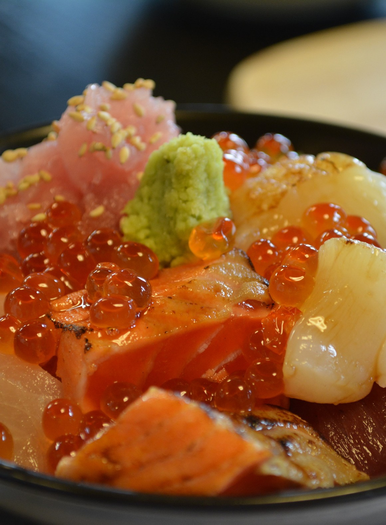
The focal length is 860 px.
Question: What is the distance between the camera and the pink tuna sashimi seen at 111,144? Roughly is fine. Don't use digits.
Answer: one hundred fifty-eight millimetres

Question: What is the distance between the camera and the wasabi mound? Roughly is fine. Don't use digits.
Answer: one hundred fifty-one millimetres

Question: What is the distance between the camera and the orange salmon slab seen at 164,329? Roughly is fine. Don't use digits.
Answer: one hundred thirty millimetres

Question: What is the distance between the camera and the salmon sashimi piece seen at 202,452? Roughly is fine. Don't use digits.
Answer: one hundred eight millimetres

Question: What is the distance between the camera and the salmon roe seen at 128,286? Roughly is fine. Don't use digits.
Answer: one hundred thirty-one millimetres

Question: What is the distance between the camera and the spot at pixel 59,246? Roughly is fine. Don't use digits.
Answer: one hundred fifty-one millimetres

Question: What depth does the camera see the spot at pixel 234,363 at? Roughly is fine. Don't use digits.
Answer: one hundred thirty-seven millimetres

